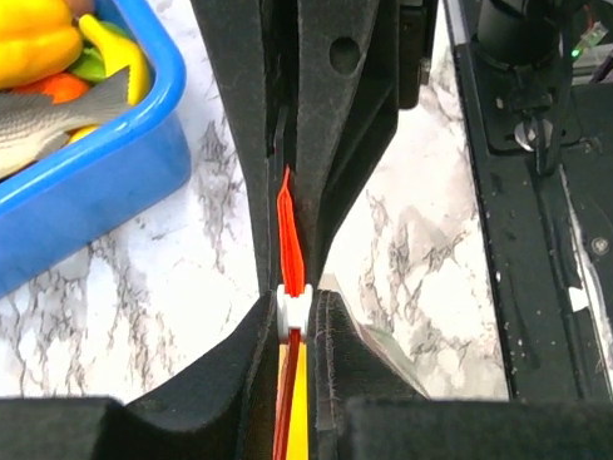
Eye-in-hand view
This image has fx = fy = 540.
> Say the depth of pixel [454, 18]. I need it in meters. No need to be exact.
0.47
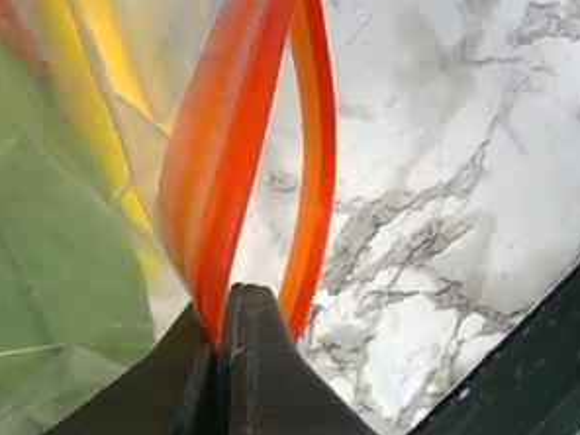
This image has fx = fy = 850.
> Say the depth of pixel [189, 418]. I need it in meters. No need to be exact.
0.09
